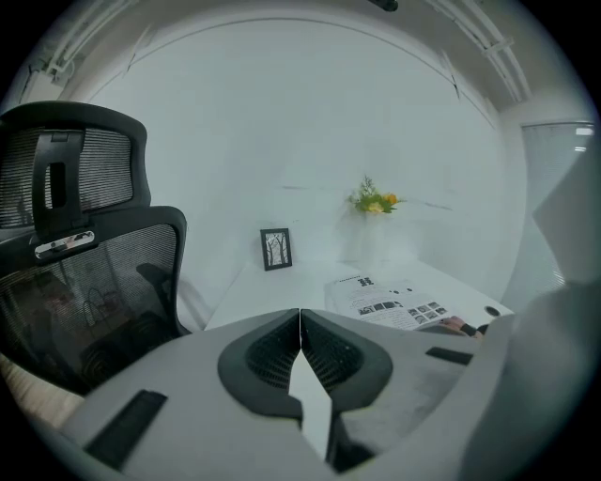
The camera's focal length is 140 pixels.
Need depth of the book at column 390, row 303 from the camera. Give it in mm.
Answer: 267 millimeters
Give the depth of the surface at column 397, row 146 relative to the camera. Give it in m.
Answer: 0.523 meters
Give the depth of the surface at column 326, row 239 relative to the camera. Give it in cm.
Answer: 60.0 centimeters
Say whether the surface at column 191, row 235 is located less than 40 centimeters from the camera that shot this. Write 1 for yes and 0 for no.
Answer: 0
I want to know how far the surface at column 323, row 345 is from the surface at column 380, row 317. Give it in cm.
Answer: 24.2 centimeters
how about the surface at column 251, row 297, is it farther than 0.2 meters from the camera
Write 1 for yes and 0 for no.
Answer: 1
